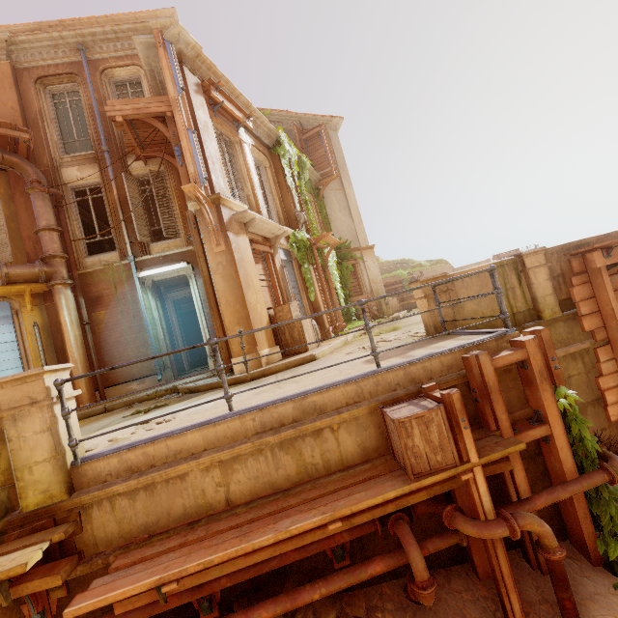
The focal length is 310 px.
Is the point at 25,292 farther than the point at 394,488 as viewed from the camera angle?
Yes

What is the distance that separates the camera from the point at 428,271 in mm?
28375

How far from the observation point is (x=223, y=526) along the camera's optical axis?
3371mm

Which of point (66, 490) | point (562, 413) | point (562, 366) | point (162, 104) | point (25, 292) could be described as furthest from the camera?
point (25, 292)

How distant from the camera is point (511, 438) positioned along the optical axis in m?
3.58

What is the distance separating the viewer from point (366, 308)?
18.4 metres

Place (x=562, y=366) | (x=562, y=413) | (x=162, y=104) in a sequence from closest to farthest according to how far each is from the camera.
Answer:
1. (x=562, y=413)
2. (x=562, y=366)
3. (x=162, y=104)

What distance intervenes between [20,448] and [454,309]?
23.1 ft

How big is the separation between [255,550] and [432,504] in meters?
2.11

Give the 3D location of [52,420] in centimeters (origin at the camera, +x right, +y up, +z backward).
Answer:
(-291, -127, -351)

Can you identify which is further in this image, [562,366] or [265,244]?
[265,244]

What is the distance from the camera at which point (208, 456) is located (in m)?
3.63

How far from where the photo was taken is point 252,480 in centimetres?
371

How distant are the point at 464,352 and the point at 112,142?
1336 cm

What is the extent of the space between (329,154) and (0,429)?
18347 mm

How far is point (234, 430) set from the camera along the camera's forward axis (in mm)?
3822

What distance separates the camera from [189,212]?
8.15 metres

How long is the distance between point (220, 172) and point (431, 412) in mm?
8216

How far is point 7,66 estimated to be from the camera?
424 inches

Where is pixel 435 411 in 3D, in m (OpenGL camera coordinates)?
(1.38, -1.12, -3.37)

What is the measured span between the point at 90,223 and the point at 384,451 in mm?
16260

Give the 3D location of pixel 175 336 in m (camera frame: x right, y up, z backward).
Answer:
(-5.68, -1.17, -13.12)

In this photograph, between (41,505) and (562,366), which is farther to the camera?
(562,366)
